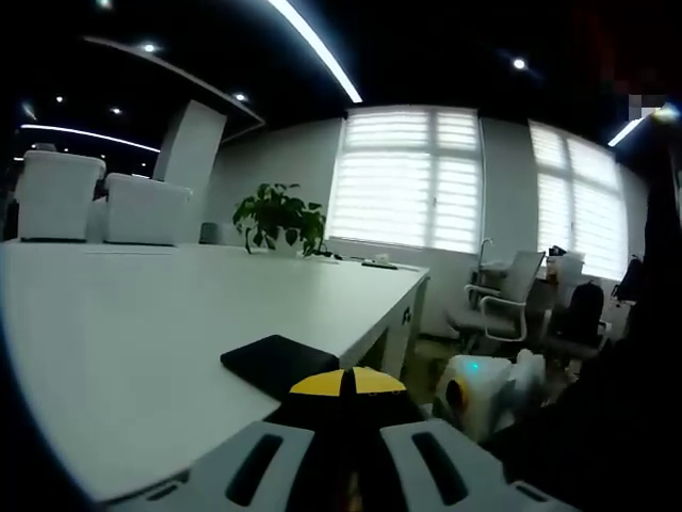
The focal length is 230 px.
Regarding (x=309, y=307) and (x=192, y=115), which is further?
(x=192, y=115)

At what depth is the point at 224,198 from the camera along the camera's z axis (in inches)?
132.38

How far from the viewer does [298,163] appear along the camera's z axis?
110.71 inches

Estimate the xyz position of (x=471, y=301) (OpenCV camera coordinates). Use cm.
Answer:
(107.8, 35.9, 172.3)

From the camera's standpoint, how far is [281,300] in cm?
25.8

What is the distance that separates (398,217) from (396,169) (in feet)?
1.888

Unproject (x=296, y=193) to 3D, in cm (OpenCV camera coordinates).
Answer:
(-66.5, -86.7, 280.2)

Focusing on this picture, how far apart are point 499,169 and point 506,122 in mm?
730

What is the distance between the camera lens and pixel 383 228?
245.0cm

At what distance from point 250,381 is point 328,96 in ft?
11.123

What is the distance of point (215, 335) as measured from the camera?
0.131 m

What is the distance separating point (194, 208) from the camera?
95.54 inches

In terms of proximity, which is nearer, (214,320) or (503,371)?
(503,371)

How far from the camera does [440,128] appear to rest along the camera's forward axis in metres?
2.190

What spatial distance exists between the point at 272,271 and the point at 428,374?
4.656ft

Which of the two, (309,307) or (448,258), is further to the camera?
(448,258)

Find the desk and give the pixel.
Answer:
(128, 320)

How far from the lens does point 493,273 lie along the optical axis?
1.559 m
